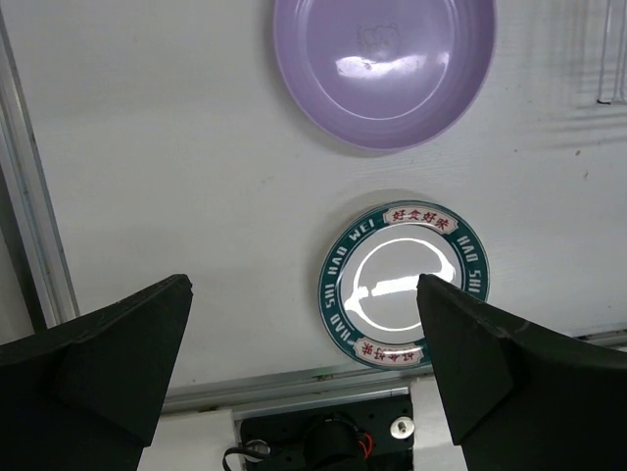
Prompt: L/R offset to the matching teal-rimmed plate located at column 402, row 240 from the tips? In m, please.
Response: 0.094 m right, approximately.

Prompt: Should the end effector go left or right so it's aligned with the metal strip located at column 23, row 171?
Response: Confirmed: left.

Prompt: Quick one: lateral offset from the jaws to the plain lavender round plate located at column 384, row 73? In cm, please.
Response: Estimate: 7.0 cm right.

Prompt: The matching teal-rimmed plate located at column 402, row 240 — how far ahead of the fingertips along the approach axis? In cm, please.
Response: 16.5 cm along the approach axis.

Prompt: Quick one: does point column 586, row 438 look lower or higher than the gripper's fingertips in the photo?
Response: Point column 586, row 438 is lower in the photo.

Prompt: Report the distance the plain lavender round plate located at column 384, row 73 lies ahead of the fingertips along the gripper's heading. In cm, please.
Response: About 26.3 cm along the axis.

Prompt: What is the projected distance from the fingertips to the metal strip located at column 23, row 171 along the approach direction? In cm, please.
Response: Estimated 19.2 cm.

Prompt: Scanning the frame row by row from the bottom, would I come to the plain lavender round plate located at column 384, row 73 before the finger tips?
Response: No.

